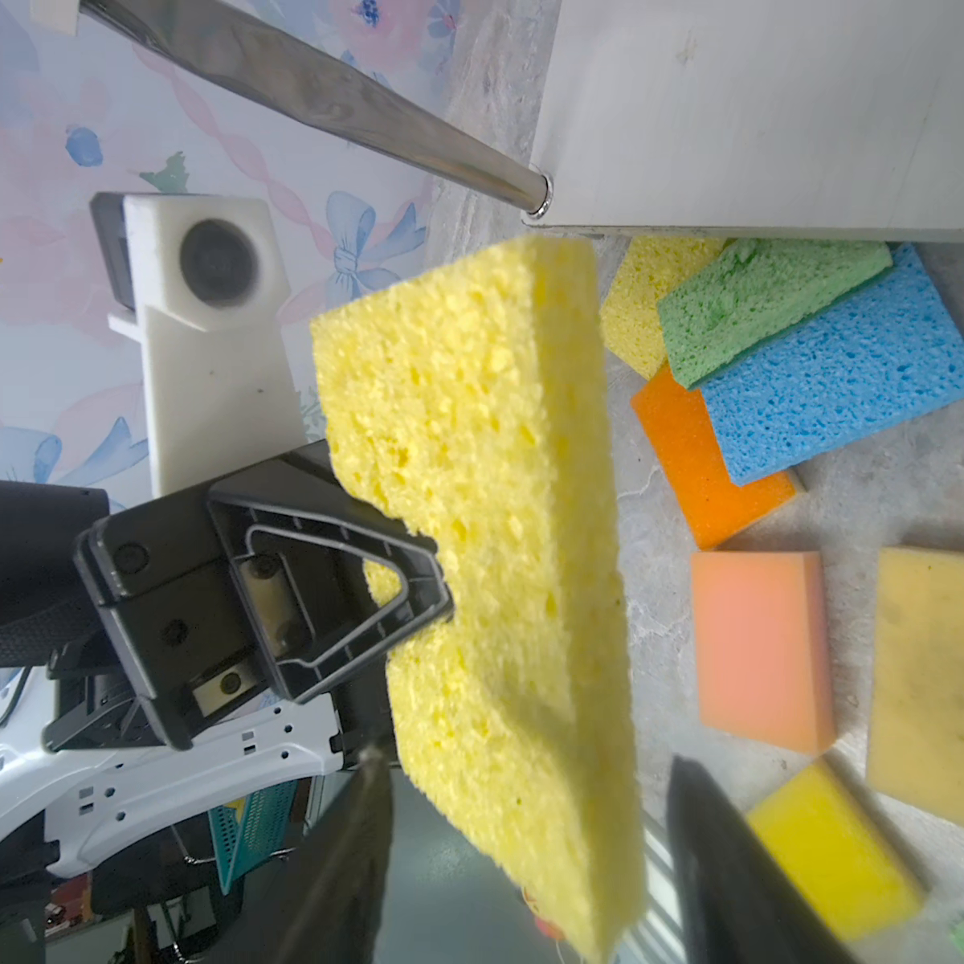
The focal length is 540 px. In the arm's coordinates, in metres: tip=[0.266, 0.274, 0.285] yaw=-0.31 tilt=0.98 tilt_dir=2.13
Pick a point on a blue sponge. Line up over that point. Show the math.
Blue sponge: pixel (876, 363)
Where the gripper would land: (521, 791)
Error right in the image ≈ -0.006 m (measured parallel to the ground, though from here the point appears right of the landing spot)
Error up in the image ≈ 0.124 m
Image right, in the arm's axes = (cos(yaw), sin(yaw)) = (cos(-0.31), sin(-0.31)) = (0.952, -0.305)
Image up, in the arm's axes = (-sin(yaw), cos(yaw)) = (0.305, 0.952)
Move = error right × image right + error up × image up = -0.006 × (0.952, -0.305) + 0.124 × (0.305, 0.952) = (0.032, 0.120) m
Target = tip + move = (0.266, 0.274) + (0.032, 0.120) = (0.298, 0.394) m
Distance to move = √(0.032² + 0.120²) = 0.124 m
Lined up before moving (within 0.02 m)? 0.124 ≥ 0.02, so no
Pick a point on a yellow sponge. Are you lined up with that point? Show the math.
Yellow sponge: pixel (459, 363)
Where the gripper would land: (521, 791)
Error right in the image ≈ -0.001 m
Error up in the image ≈ 0.069 m
Image right, in the arm's axes = (cos(yaw), sin(yaw)) = (cos(-0.31), sin(-0.31)) = (0.952, -0.305)
Image up, in the arm's axes = (-sin(yaw), cos(yaw)) = (0.305, 0.952)
Move = error right × image right + error up × image up = -0.001 × (0.952, -0.305) + 0.069 × (0.305, 0.952) = (0.020, 0.066) m
Target = tip + move = (0.266, 0.274) + (0.020, 0.066) = (0.286, 0.340) m
Distance to move = √(0.020² + 0.066²) = 0.069 m
Lined up (within 0.02 m)? 0.069 ≥ 0.02, so no
